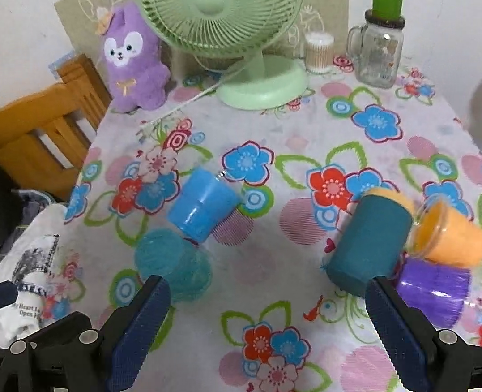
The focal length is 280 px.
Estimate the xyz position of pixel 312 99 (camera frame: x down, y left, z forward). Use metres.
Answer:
(-0.168, -0.121, 0.448)

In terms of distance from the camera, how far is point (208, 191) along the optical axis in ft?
0.98

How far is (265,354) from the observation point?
248 mm

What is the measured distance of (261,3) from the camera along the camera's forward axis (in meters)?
0.27

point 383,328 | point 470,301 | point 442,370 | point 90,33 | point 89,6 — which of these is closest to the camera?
point 442,370

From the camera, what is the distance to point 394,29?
33.8 cm

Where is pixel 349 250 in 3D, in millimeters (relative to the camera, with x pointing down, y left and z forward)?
(52, -102, 243)

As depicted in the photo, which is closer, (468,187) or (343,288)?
(343,288)

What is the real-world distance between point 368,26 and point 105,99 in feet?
1.89

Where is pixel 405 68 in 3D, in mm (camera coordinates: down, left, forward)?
(-286, -351, 476)

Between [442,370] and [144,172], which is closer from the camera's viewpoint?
[442,370]

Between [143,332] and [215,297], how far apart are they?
0.704ft

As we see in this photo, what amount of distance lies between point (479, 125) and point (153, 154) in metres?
0.98

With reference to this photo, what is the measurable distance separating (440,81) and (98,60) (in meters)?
0.86

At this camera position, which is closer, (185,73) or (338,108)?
(338,108)

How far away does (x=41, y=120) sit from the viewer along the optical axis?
0.57 metres

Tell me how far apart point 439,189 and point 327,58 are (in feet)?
1.05

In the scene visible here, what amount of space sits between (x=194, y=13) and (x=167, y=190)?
0.808 ft

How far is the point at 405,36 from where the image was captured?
1.534ft

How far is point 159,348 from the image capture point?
26.9 cm

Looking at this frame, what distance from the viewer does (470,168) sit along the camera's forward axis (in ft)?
1.03

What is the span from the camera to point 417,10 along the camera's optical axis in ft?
1.34

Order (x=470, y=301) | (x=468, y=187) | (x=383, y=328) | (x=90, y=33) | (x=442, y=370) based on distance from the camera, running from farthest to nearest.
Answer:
(x=90, y=33), (x=468, y=187), (x=470, y=301), (x=383, y=328), (x=442, y=370)
